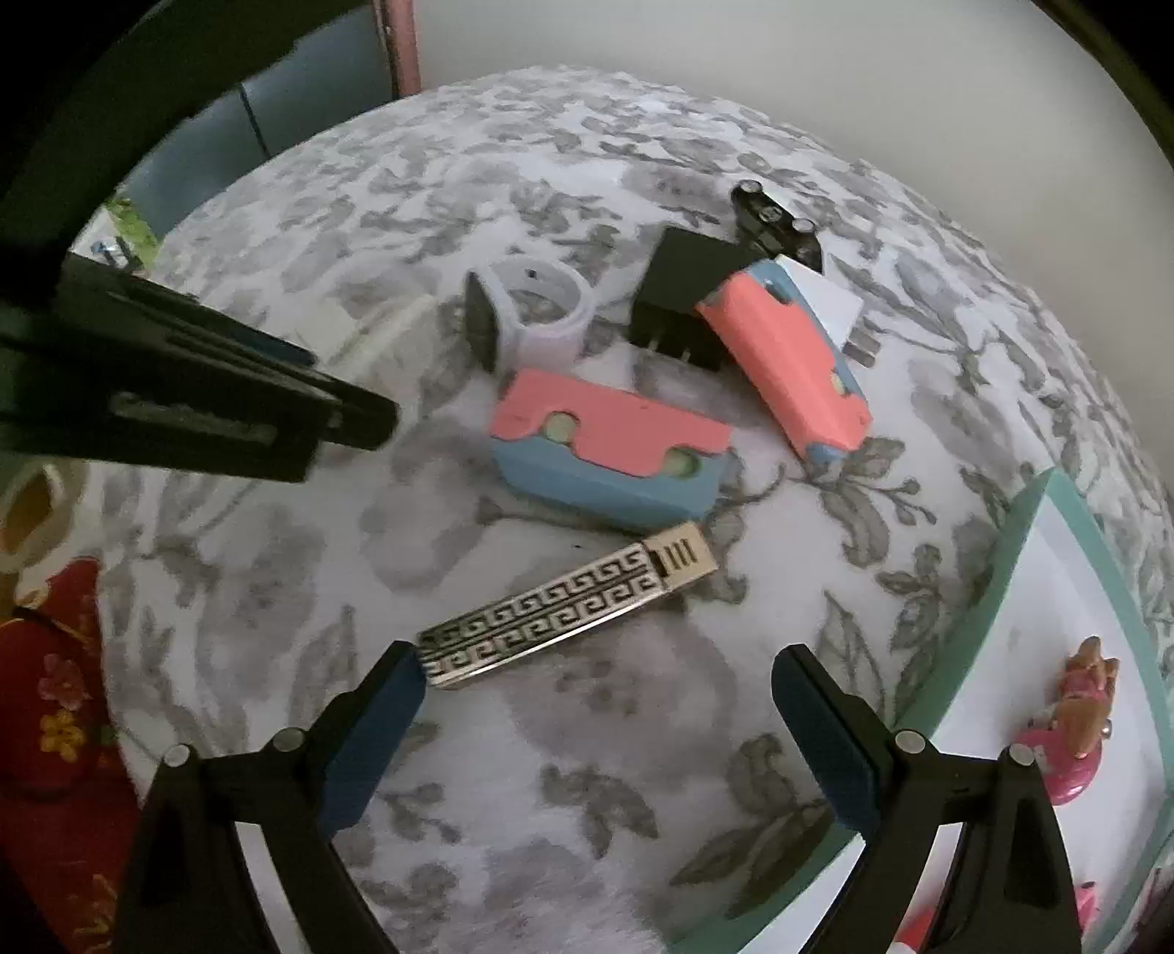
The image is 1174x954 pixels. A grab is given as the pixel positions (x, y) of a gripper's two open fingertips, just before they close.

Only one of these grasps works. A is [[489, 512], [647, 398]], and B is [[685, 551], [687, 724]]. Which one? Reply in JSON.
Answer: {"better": "A", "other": "finger_hits_object"}

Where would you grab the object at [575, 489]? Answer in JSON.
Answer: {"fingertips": [[473, 451], [734, 516]]}

